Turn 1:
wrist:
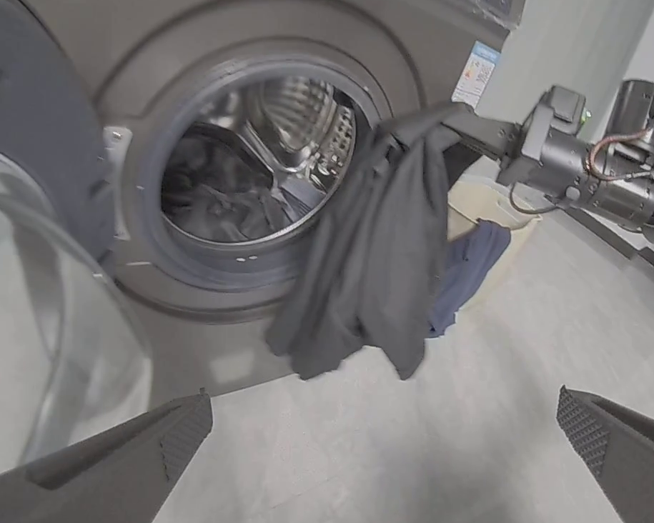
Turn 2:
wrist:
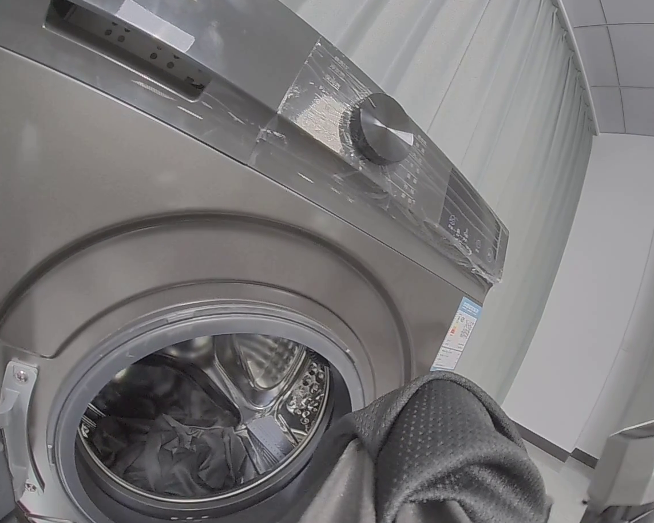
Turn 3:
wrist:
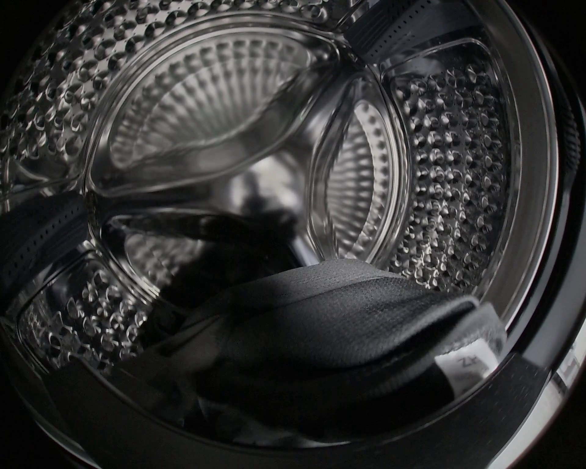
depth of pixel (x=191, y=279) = 0.23 meters
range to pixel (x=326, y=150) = 0.17 meters
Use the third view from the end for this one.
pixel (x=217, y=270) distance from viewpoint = 0.50 meters
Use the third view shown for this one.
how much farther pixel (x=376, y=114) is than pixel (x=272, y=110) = 0.06 meters
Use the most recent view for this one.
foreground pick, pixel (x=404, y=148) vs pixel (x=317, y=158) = pixel (x=317, y=158)
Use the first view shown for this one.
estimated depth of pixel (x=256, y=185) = 0.80 meters
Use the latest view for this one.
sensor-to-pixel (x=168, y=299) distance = 0.19 meters
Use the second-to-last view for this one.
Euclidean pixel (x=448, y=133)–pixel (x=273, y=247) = 1.04 meters
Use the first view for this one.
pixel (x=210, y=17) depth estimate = 0.28 meters
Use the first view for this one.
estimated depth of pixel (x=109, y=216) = 0.32 meters
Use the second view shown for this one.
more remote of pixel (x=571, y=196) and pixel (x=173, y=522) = pixel (x=571, y=196)
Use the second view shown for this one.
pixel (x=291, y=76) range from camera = 0.19 meters
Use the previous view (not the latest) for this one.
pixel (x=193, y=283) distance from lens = 0.21 meters
